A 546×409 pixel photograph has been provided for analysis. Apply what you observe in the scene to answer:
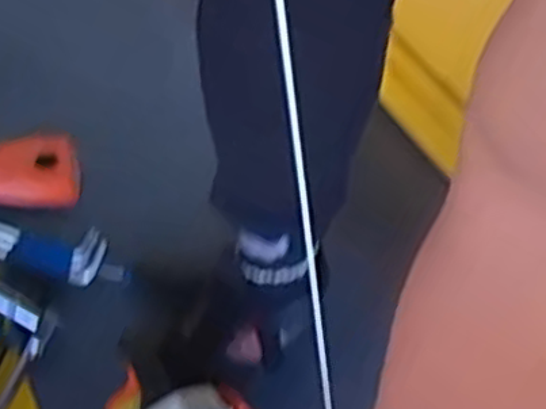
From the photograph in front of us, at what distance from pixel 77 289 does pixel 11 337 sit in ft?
0.30

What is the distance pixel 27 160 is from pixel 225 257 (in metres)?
0.33

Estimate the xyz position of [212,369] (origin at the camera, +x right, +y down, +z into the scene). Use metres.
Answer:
(-0.061, 0.160, 0.794)

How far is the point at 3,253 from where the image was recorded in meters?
0.96

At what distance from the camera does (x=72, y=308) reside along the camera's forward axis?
890 millimetres

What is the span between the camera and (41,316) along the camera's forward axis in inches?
34.28

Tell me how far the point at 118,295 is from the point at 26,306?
0.10m

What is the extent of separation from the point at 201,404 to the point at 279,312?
0.695ft

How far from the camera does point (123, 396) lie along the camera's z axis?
82.6 cm

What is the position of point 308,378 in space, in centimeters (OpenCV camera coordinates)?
(3.3, 17.7, 84.4)

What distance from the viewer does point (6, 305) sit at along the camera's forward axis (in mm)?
855

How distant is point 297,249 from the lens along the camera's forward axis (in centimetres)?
78.8

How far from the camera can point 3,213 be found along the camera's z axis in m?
0.97

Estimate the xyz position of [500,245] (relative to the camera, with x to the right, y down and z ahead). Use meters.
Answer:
(0.073, 0.014, 0.285)

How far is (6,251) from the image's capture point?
37.85 inches

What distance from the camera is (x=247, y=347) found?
81.2 cm
